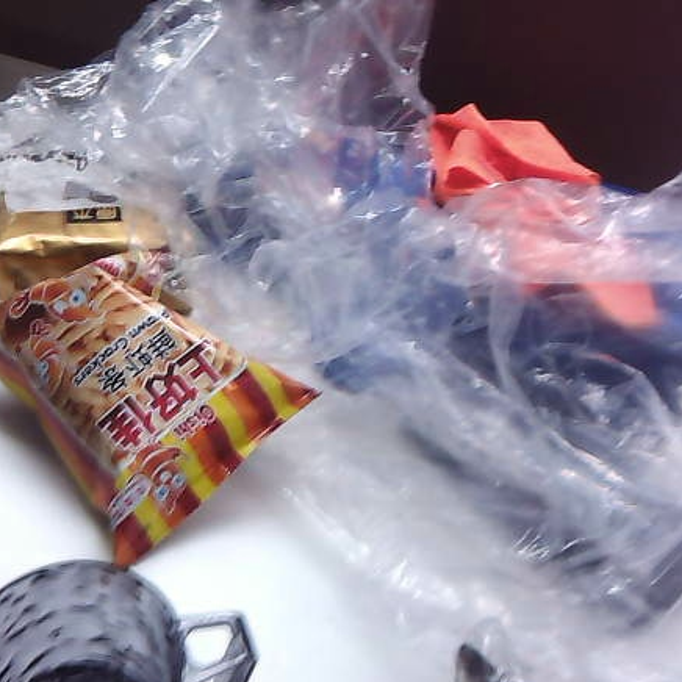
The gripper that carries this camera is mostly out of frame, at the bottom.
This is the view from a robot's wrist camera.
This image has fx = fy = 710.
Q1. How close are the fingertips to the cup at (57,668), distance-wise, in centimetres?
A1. roughly 23.0 cm

